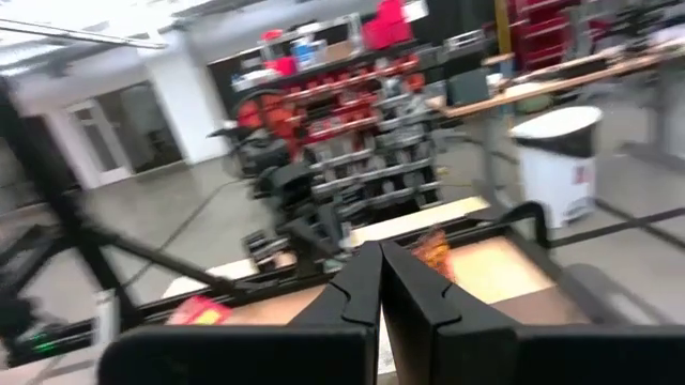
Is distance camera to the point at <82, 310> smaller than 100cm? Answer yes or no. no
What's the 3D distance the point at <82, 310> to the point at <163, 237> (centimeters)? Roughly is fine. 103cm
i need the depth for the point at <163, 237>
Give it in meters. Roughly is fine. 3.50m
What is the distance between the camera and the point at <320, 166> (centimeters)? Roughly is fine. 228cm
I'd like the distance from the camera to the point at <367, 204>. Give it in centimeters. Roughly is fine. 234cm
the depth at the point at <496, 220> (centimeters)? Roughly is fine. 64cm
